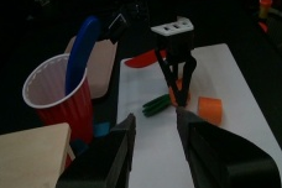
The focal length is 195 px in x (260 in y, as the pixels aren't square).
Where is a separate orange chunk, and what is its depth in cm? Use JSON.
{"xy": [212, 109], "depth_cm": 33.5}
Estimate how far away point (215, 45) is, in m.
0.490
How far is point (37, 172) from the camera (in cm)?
20.0
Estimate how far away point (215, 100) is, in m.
0.342
